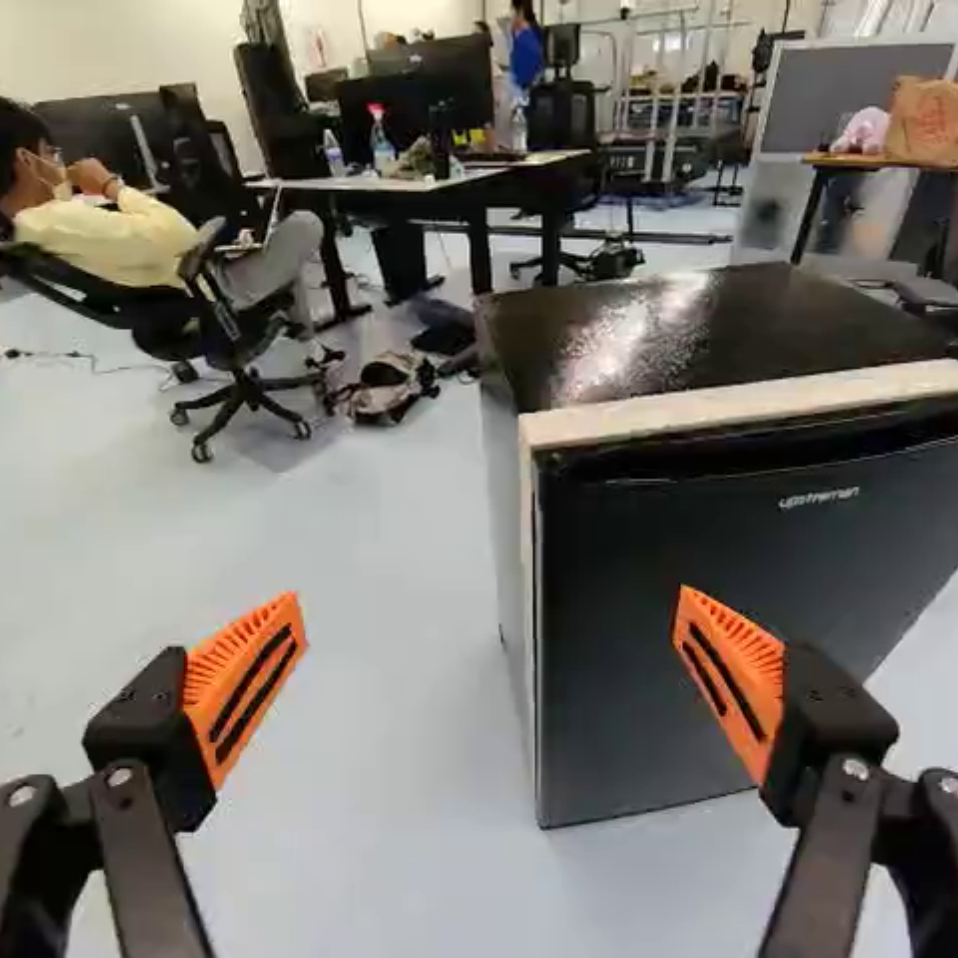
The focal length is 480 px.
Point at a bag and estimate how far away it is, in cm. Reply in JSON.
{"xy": [398, 380], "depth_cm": 200.7}
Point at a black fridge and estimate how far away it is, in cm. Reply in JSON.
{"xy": [757, 438], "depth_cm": 37.2}
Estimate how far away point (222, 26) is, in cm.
462.8
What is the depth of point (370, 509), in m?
1.544
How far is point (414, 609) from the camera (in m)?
1.225
